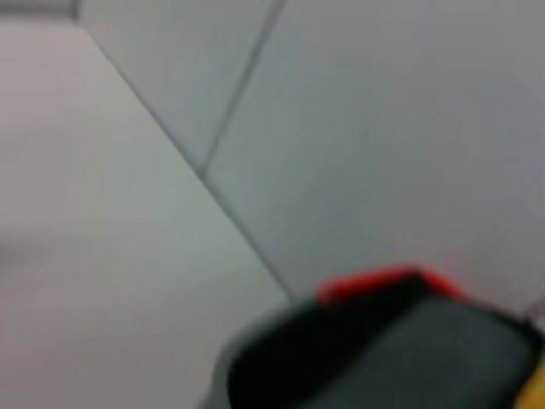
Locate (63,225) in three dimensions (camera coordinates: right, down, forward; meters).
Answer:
(-0.229, 0.021, 0.555)

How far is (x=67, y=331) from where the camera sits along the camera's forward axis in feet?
1.55

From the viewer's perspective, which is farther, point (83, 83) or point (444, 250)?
point (83, 83)

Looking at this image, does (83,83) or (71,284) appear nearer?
(71,284)

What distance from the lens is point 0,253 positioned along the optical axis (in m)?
0.50

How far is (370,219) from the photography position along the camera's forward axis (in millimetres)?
493

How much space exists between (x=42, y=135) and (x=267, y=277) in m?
0.32

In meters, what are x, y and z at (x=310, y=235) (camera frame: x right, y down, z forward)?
(0.035, 0.032, 0.556)

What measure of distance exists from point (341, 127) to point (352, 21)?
95mm

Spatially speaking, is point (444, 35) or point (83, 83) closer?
point (444, 35)

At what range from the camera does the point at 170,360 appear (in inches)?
19.52

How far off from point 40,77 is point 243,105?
0.31 m

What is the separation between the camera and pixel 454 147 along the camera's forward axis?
41.4 centimetres

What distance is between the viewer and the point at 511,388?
32.0 cm

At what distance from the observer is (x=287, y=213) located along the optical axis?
0.57 m

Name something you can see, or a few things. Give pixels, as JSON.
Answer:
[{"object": "towel", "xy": [399, 358]}]

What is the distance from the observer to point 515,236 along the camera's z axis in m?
0.40

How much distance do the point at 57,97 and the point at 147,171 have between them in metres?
0.16
